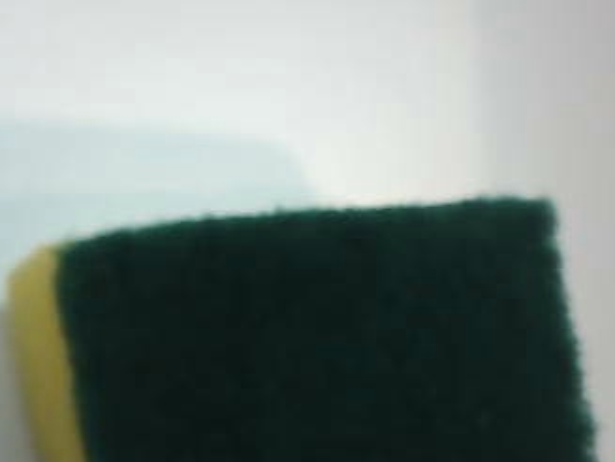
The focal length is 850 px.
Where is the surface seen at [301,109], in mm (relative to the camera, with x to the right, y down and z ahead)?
(-1, -19, 136)

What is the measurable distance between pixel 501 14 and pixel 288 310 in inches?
3.54

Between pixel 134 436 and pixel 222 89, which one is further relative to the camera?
pixel 222 89

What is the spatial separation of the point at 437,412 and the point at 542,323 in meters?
0.019

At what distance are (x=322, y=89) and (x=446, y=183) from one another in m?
0.027

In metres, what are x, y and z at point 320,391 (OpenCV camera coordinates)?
(0.001, 0.018, 0.096)

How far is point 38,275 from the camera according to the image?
0.325 feet

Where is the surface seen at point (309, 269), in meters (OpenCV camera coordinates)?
(0.000, 0.004, 0.098)

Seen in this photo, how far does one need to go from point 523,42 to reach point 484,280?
2.83 inches

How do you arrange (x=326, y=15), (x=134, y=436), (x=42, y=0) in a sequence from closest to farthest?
(x=134, y=436) < (x=42, y=0) < (x=326, y=15)

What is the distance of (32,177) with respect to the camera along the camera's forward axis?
0.114 m

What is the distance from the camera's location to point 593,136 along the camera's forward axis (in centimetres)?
16.5

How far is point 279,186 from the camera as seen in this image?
13.0cm

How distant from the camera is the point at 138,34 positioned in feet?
0.411

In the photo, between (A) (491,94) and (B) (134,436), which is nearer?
(B) (134,436)

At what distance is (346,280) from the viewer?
10.0 cm

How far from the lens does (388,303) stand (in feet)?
0.332

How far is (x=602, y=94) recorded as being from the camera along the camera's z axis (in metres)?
0.169

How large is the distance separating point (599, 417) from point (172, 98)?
9.2cm

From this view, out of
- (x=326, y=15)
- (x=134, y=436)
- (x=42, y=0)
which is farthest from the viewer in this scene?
(x=326, y=15)

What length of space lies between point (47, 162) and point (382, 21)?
6.3 centimetres

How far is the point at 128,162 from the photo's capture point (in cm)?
12.0

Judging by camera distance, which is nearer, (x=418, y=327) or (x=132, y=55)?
(x=418, y=327)
